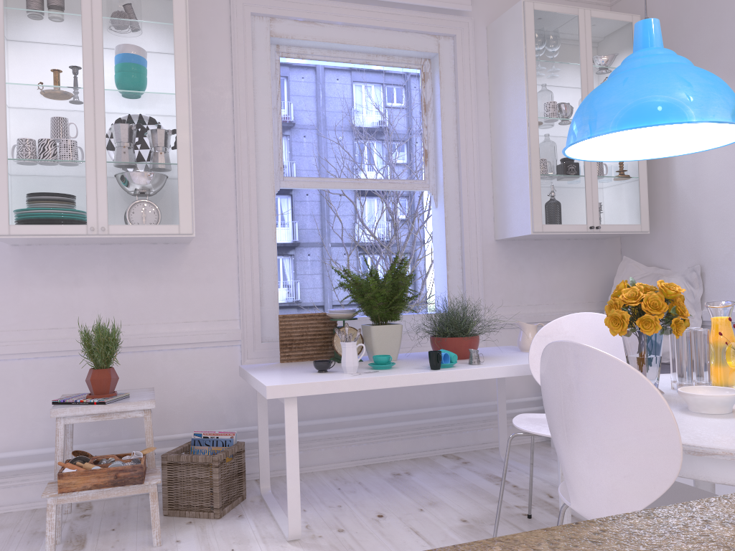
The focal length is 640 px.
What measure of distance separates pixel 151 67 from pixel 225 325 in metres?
1.31

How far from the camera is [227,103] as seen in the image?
3372mm

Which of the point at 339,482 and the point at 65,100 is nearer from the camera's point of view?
the point at 65,100

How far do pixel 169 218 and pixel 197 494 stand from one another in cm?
123

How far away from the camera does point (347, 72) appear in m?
3.75

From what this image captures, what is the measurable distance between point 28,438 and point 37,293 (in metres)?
0.69

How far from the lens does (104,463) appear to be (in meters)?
2.51

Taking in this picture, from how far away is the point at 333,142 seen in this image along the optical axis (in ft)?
12.2

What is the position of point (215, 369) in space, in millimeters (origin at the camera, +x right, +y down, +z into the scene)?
(-790, 487, 3311)

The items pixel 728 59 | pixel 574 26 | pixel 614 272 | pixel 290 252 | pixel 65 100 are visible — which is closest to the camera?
pixel 65 100

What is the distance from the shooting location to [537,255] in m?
3.98

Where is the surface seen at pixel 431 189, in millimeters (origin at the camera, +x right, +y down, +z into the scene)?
(389, -529, 3894)

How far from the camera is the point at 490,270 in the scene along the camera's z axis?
3.87 metres

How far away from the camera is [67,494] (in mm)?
2361

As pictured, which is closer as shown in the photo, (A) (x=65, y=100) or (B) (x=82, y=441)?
(A) (x=65, y=100)

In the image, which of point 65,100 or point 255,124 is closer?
point 65,100

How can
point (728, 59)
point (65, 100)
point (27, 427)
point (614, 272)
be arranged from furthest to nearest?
point (614, 272) → point (728, 59) → point (27, 427) → point (65, 100)

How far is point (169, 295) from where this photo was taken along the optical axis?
128 inches

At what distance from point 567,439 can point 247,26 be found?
112 inches

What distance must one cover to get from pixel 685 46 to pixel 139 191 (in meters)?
3.10

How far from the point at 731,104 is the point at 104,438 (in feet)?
9.76

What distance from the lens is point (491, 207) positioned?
12.7 ft

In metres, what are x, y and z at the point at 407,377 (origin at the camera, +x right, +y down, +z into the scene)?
(0.16, 0.41, 2.57)
